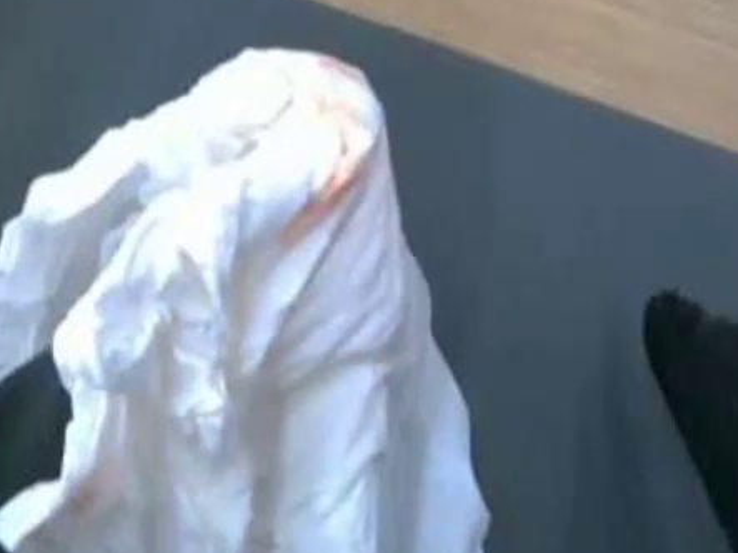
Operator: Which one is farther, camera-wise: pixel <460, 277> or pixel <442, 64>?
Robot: Pixel <442, 64>.
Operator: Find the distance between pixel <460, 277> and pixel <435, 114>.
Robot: 28 millimeters.
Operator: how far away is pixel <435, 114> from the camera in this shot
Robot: 147 millimeters.
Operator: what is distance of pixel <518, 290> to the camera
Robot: 130 millimeters.
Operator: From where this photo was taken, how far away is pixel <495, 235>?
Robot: 135 millimeters.
